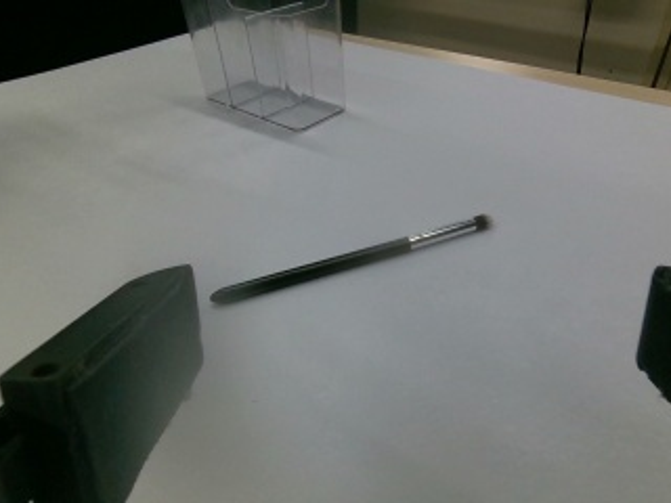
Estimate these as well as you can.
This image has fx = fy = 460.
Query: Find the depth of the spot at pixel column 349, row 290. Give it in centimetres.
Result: 22.4
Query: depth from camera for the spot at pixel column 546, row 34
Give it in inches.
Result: 52.6
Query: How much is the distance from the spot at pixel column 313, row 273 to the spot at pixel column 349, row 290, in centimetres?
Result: 2.2
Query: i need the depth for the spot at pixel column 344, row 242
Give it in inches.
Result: 10.0
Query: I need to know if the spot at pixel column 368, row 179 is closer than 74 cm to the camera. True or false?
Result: True
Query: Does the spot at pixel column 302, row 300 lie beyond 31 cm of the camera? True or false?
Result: False
